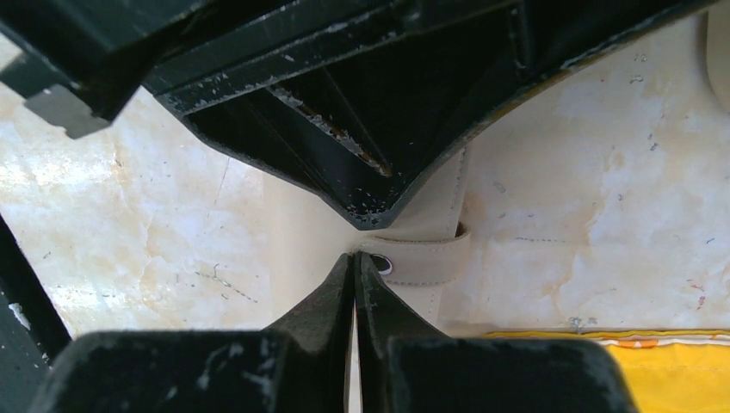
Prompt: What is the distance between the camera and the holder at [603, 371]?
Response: approximately 3.2cm

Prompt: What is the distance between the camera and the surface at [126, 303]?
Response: approximately 18.8cm

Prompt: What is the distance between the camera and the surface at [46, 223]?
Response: approximately 16.8cm

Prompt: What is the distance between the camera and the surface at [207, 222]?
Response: approximately 16.4cm

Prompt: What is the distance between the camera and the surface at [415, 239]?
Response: approximately 14.5cm

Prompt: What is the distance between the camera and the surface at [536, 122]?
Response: approximately 13.8cm

